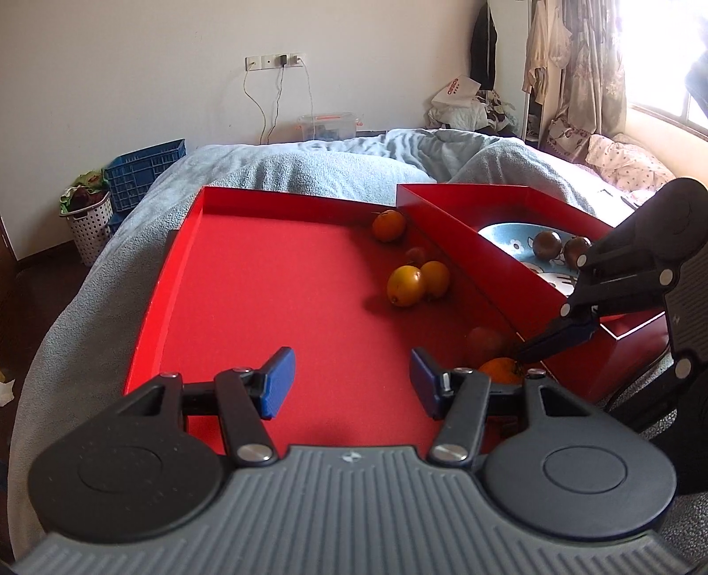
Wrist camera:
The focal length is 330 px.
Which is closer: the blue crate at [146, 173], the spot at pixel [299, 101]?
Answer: Pretty sure it's the blue crate at [146, 173].
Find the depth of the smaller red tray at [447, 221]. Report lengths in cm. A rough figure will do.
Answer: 31 centimetres from the camera.
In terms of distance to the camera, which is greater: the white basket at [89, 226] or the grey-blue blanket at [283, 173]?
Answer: The white basket, I'd say.
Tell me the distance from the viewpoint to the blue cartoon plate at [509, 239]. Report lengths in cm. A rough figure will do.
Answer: The depth is 38 centimetres.
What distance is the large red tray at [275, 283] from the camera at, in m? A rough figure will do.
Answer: Somewhere near 0.27 metres.
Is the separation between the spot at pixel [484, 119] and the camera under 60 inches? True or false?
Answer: False
